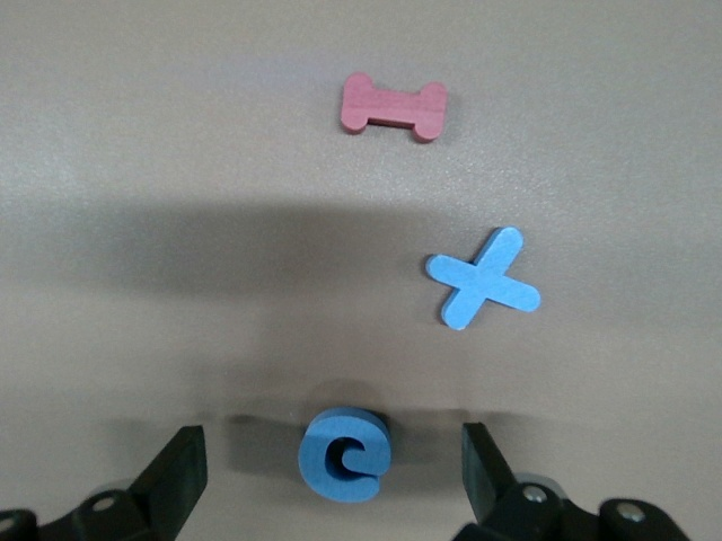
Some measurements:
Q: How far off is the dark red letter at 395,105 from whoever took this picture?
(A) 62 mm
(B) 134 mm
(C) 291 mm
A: B
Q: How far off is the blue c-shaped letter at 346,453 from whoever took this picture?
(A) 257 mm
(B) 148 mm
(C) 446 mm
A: B
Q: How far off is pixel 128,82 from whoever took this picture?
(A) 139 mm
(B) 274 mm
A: A
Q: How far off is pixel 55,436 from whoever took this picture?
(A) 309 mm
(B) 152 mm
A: B
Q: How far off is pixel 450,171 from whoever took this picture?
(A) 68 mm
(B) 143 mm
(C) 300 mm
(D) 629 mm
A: B
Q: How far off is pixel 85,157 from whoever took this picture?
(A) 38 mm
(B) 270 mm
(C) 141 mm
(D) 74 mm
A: C
